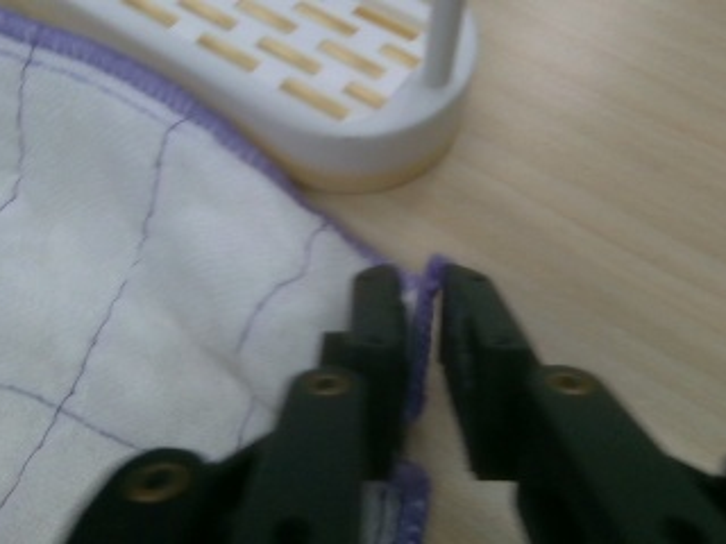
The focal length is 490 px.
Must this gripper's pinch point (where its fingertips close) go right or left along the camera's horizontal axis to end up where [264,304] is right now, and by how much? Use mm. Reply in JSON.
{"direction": "left", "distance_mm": 31}

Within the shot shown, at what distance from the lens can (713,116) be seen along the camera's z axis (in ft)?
0.492

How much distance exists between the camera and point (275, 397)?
0.097m

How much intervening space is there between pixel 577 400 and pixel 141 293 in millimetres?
90

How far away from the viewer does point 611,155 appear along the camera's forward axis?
0.145m

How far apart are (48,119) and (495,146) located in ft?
0.384

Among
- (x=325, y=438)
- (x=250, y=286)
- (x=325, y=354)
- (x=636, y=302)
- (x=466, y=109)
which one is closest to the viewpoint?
(x=325, y=438)

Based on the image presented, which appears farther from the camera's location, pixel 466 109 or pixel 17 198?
pixel 466 109

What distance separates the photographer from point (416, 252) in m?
0.134

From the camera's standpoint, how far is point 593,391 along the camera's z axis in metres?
0.067

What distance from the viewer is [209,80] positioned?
12.4cm

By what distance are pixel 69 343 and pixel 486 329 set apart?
0.085 metres

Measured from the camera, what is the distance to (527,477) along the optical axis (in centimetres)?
7.0

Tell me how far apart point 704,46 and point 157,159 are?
6.87 inches

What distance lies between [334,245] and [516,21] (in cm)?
11.0

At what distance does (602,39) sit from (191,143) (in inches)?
5.42

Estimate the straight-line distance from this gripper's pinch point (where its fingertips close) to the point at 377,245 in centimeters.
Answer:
2.9

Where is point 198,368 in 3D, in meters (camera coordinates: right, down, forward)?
(-0.033, 0.020, 0.101)

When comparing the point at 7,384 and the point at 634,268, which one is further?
the point at 634,268

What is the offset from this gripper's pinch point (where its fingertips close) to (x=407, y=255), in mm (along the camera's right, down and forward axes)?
(1, -13, 22)

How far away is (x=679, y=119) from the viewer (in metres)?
0.150

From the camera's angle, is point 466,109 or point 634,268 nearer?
point 634,268

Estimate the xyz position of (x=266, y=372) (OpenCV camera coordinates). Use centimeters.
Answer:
(-1.9, 2.0, 9.8)

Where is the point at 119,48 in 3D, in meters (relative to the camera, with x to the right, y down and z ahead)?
(-0.070, -0.064, 0.141)

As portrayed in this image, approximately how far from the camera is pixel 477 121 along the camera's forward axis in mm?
150

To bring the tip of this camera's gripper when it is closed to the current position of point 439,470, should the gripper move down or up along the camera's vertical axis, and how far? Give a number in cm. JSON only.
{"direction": "down", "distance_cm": 3.7}

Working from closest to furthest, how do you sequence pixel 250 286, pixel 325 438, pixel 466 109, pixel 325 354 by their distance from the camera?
pixel 325 438, pixel 325 354, pixel 250 286, pixel 466 109
